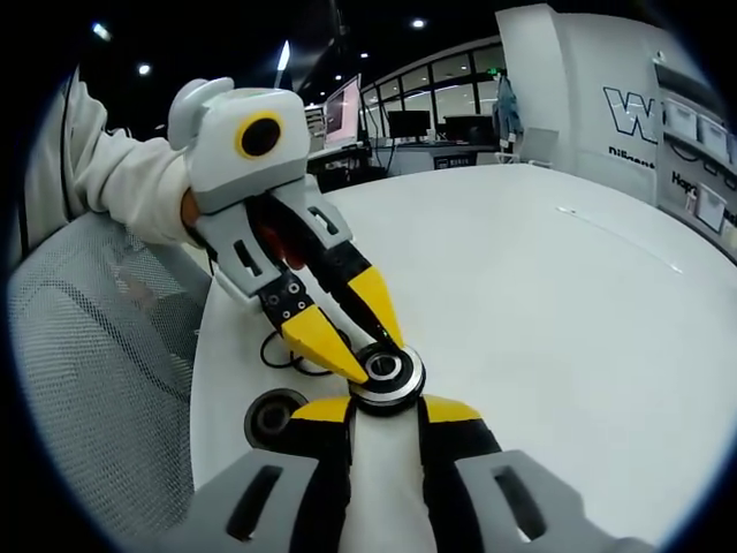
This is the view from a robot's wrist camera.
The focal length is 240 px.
Prompt: Work out how far the spot at pixel <522, 133> is from the camera's viewpoint.
(A) 330.7 cm
(B) 175.7 cm
(C) 93.4 cm
(D) 622.5 cm
Response: B

Prompt: How much distance separates the camera from the spot at pixel <537, 451>?
(A) 8.1 cm
(B) 16.8 cm
Response: A

Prompt: What's the depth of the spot at pixel <222, 438> in this frame?
(A) 16.4 cm
(B) 25.7 cm
(C) 10.4 cm
Response: C

Prompt: Is the spot at pixel <326, 311> nearer to the point the photo was taken from than the spot at pixel <326, 141>?
(A) Yes
(B) No
Response: A

Prompt: Is the spot at pixel <250, 161> at less than 4.8 cm from the camera?
(A) Yes
(B) No
Response: B

Prompt: The spot at pixel <537, 451> from the spot at pixel <326, 311>, distance?
(A) 18.1 cm
(B) 36.2 cm
(C) 4.5 cm
(D) 9.0 cm
Response: A

Prompt: depth of the spot at pixel <382, 129>
(A) 432.8 cm
(B) 232.6 cm
Response: A

Prompt: What's the distance between the spot at pixel <326, 141> and the spot at pixel <382, 129>?
(A) 747.9 cm
(B) 434.0 cm
Response: B

